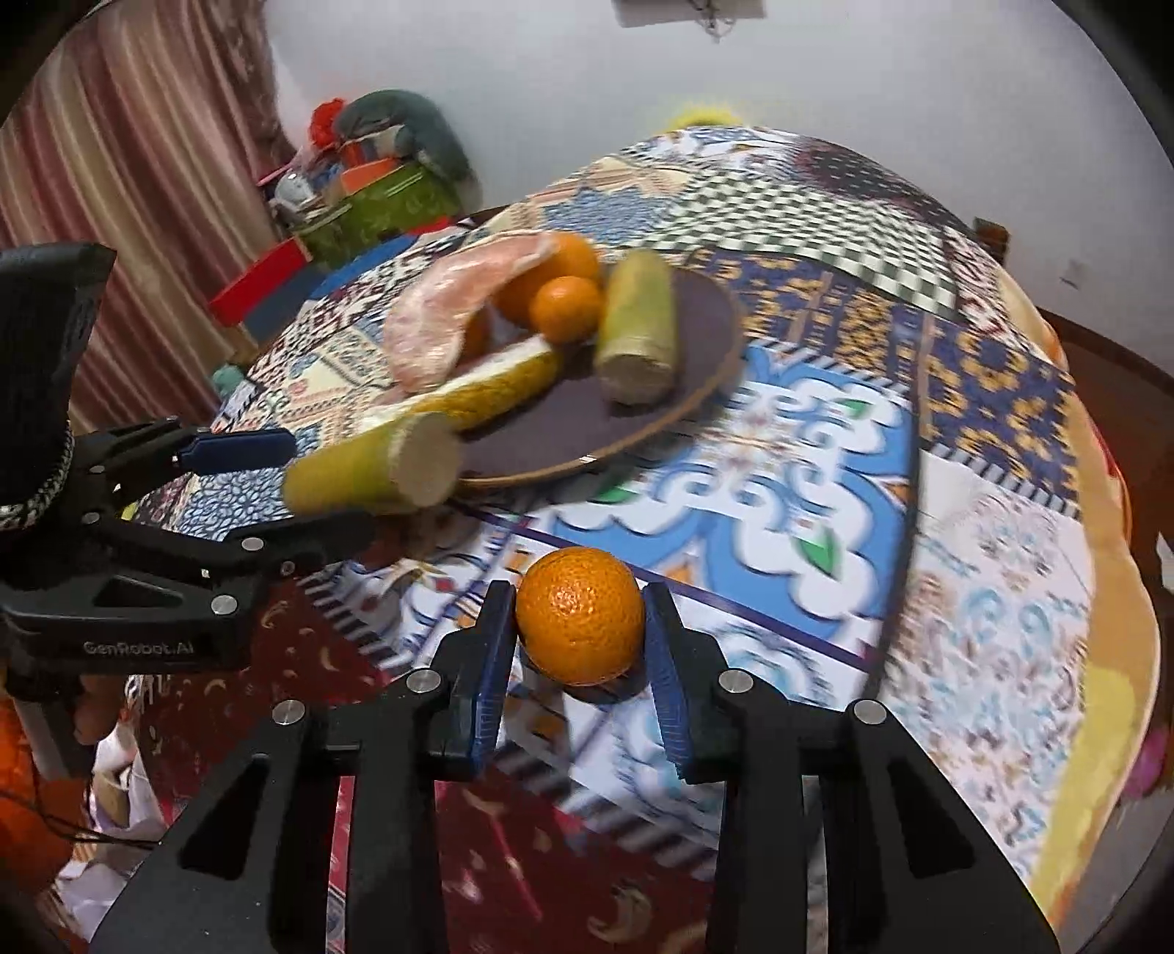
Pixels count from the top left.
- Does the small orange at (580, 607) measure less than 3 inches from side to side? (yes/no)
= yes
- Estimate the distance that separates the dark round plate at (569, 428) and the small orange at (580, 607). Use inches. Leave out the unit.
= 4.2
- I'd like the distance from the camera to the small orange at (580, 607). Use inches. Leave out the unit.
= 4.0
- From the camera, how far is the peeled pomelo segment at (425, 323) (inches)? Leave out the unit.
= 7.6
